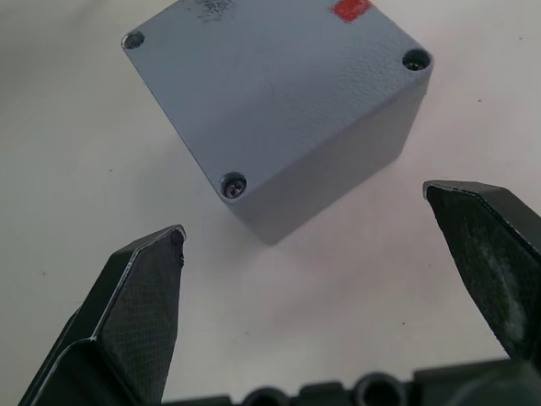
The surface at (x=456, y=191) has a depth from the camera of 8.8 cm.
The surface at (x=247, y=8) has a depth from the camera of 11.4 cm.
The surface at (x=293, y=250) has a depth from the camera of 14.2 cm.
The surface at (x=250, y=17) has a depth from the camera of 11.3 cm.
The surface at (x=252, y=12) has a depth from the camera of 11.4 cm.
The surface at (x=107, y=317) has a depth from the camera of 6.4 cm.
